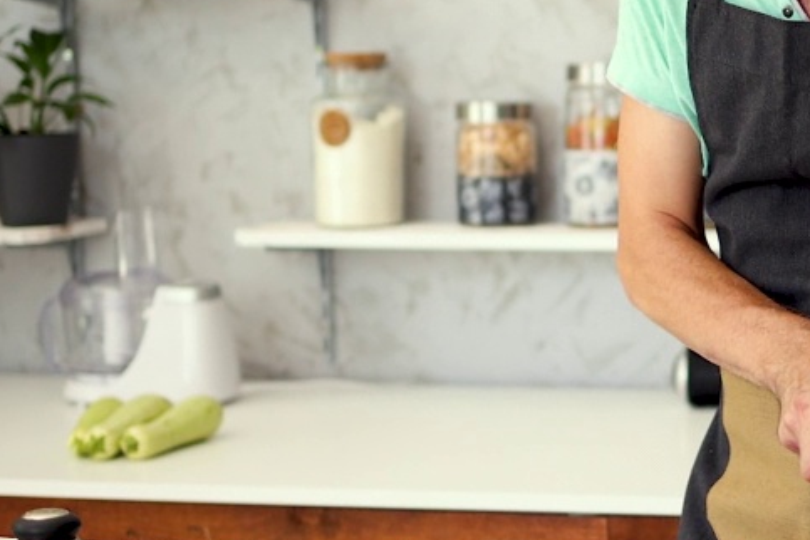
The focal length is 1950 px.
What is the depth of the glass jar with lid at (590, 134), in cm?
321.3
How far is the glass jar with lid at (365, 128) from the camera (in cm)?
328.3
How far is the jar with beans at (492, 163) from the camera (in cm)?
327.0
